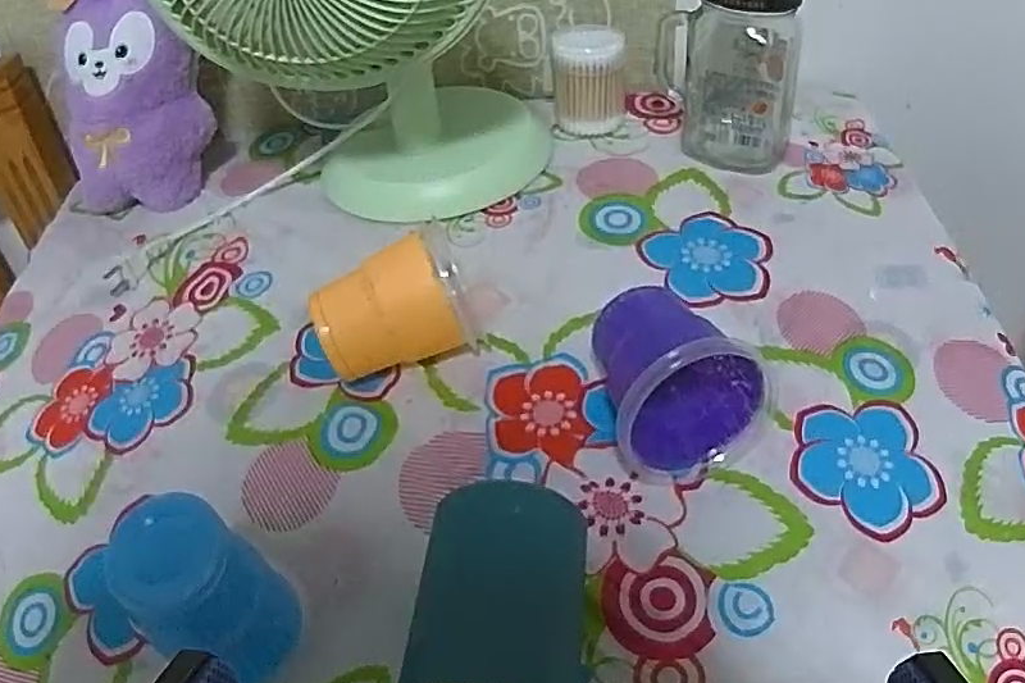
The way the orange cup at (391, 306) must go, vertically in the frame, to land at the blue cup at (209, 588) is down.
The horizontal direction the orange cup at (391, 306) must move in the image to reach the blue cup at (209, 588) is left.
Pushing the blue cup at (209, 588) to the orange cup at (391, 306) moves it, in depth from the camera, farther
